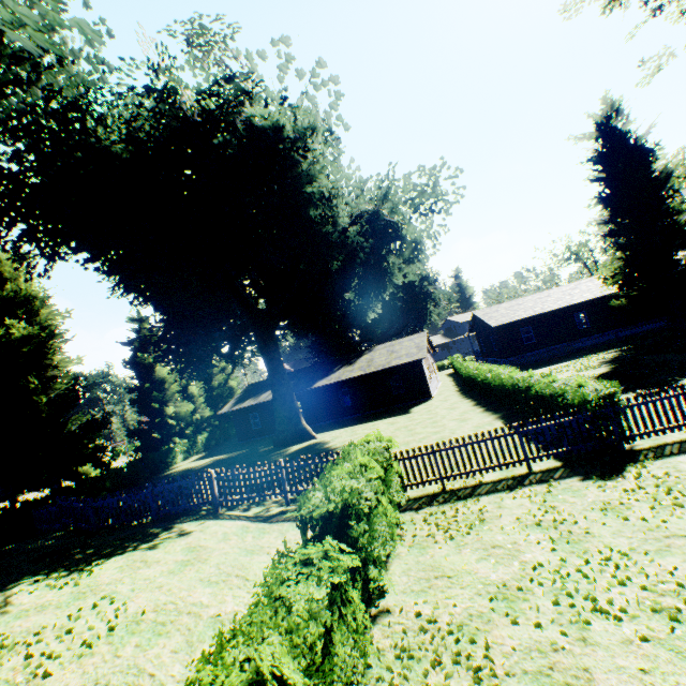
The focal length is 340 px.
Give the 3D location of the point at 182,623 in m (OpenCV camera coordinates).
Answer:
(-2.72, 4.75, 5.81)

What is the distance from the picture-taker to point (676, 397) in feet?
31.0

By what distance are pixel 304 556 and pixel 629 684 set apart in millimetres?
4078

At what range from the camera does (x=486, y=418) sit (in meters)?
17.4

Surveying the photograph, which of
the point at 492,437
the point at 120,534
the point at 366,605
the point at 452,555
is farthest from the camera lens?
the point at 120,534

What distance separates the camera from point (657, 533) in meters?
6.05

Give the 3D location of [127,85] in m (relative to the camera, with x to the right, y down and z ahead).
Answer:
(-11.69, -13.95, 18.56)

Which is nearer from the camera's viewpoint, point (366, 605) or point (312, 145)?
point (366, 605)

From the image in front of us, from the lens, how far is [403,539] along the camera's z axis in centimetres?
811

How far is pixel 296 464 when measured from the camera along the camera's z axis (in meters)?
11.2

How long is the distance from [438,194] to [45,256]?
21.8 metres

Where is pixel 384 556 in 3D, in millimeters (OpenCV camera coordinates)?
(802, 4155, 6664)

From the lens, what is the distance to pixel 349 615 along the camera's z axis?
494cm

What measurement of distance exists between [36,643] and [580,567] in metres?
8.98

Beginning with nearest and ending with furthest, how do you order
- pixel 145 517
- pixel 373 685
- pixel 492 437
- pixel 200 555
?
pixel 373 685, pixel 200 555, pixel 492 437, pixel 145 517

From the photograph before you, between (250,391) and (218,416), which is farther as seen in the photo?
(218,416)

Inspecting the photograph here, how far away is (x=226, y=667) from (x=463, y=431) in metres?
14.5

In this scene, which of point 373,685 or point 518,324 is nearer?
point 373,685

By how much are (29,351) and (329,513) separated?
3397cm

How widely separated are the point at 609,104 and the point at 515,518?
124 feet

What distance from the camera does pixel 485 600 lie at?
562 centimetres

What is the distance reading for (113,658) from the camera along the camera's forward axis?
16.7 ft

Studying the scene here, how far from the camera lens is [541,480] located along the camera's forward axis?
358 inches
